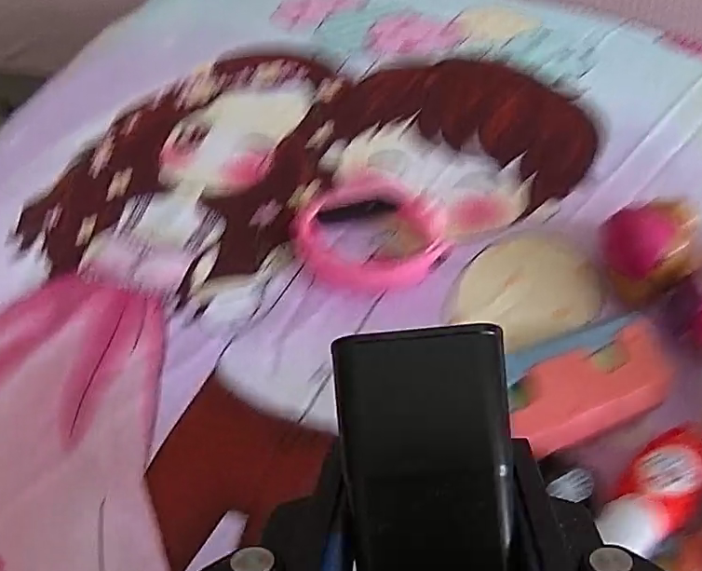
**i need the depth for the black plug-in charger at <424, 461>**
8.8 cm.

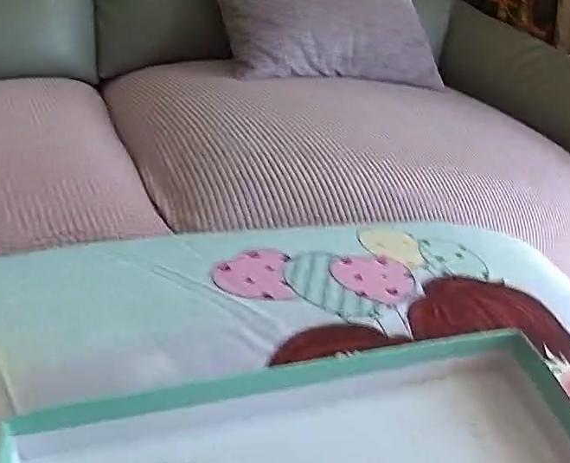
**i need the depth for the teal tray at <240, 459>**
22.4 cm.

